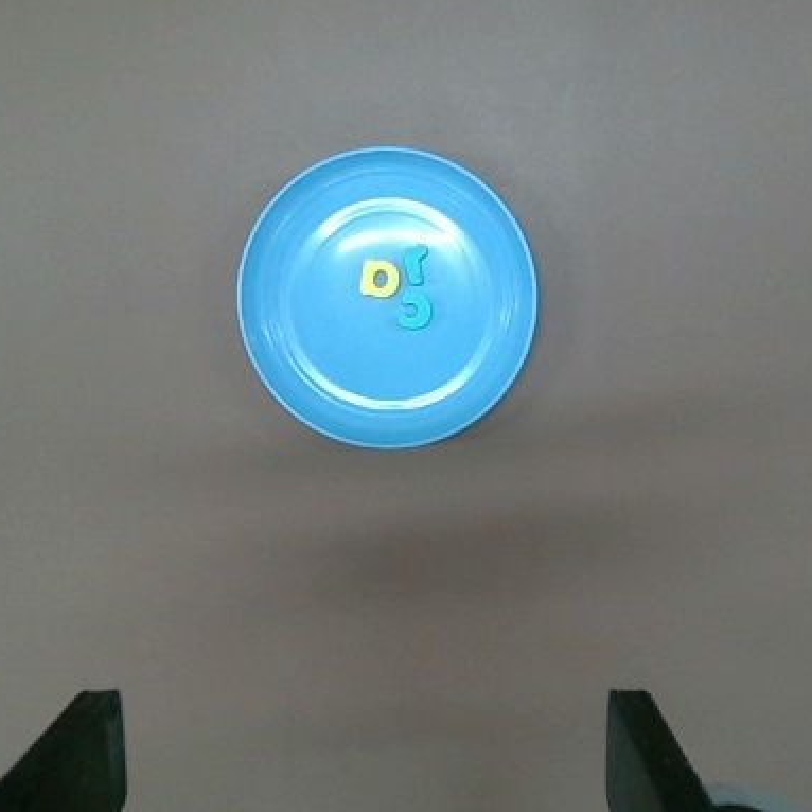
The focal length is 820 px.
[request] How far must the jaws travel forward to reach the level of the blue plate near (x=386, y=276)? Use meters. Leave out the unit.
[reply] 0.407
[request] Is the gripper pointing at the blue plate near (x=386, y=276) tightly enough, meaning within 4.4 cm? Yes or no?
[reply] no
